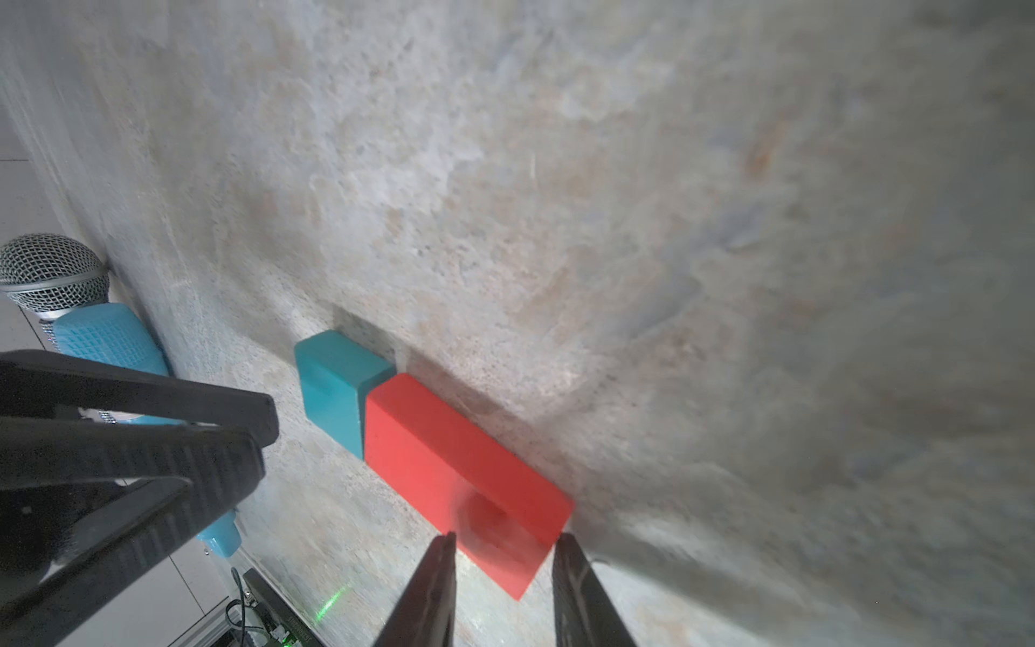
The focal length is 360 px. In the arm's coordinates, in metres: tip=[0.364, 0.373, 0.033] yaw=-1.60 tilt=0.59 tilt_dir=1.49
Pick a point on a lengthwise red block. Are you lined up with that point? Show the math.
Lengthwise red block: pixel (472, 488)
Where the gripper would land: (505, 546)
Error right in the picture ~ -0.008 m
Error up in the picture ~ 0.016 m
Picture right, in the arm's axes = (cos(yaw), sin(yaw)) = (cos(-1.60), sin(-1.60)) = (-0.029, -1.000)
Picture up, in the arm's axes = (-sin(yaw), cos(yaw)) = (1.000, -0.029)
Move = error right * picture right + error up * picture up = -0.008 * (-0.029, -1.000) + 0.016 * (1.000, -0.029) = (0.016, 0.008) m
Target = tip + move = (0.364, 0.373) + (0.016, 0.008) = (0.380, 0.381) m
Distance to move = sqrt(0.016**2 + 0.008**2) = 0.018 m
Lined up (within 0.02 m)? 0.018 < 0.02, so yes
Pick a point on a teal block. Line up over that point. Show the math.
Teal block: pixel (339, 369)
Where the gripper would land: (505, 546)
Error right in the picture ~ -0.058 m
Error up in the picture ~ 0.032 m
Picture right, in the arm's axes = (cos(yaw), sin(yaw)) = (cos(-1.60), sin(-1.60)) = (-0.029, -1.000)
Picture up, in the arm's axes = (-sin(yaw), cos(yaw)) = (1.000, -0.029)
Move = error right * picture right + error up * picture up = -0.058 * (-0.029, -1.000) + 0.032 * (1.000, -0.029) = (0.034, 0.057) m
Target = tip + move = (0.364, 0.373) + (0.034, 0.057) = (0.398, 0.430) m
Distance to move = sqrt(0.034**2 + 0.057**2) = 0.066 m
Lined up to begin with (within 0.02 m)? 0.066 >= 0.02, so no
